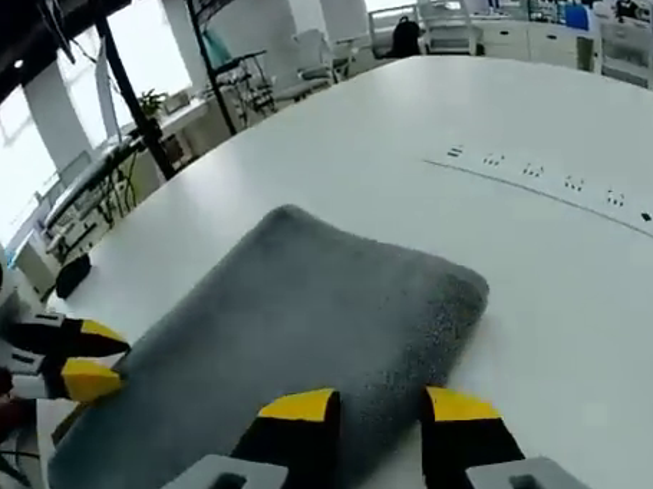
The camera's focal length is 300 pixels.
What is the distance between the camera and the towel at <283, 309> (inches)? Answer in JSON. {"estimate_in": 6.6}
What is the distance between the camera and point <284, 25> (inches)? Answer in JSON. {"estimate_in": 155.7}
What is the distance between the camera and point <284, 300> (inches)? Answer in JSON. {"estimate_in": 6.8}
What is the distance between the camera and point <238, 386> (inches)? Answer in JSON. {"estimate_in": 5.5}
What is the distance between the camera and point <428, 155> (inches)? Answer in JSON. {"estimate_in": 11.6}
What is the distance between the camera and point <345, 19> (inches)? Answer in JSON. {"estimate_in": 135.2}
